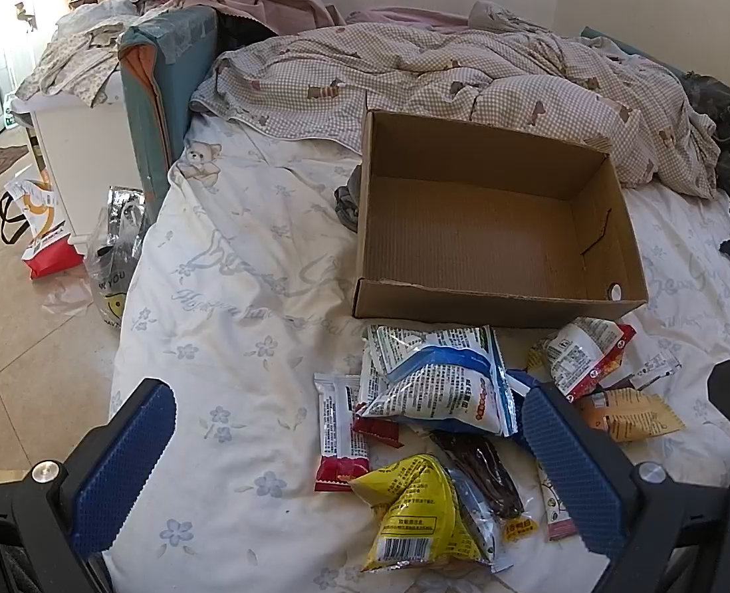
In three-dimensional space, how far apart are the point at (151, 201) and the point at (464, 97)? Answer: Just about 57.6 centimetres.
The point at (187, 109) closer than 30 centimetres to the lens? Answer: No
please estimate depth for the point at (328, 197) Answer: It's about 53.6 centimetres away.
